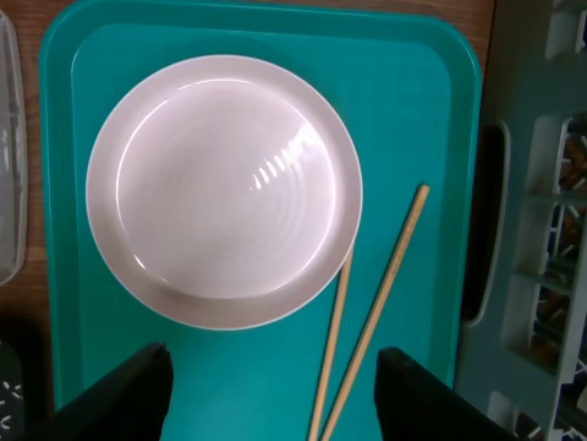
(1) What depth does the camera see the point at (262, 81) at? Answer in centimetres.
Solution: 26.9 cm or so.
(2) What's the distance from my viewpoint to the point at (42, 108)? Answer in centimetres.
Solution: Around 24.8 cm.
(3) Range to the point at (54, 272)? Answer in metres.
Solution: The camera is 0.264 m from the point at (54, 272).
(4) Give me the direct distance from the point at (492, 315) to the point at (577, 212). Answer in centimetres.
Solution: Around 9.0 cm, point to point.
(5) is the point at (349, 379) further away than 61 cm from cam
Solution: No.
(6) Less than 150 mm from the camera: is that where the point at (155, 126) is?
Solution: No.
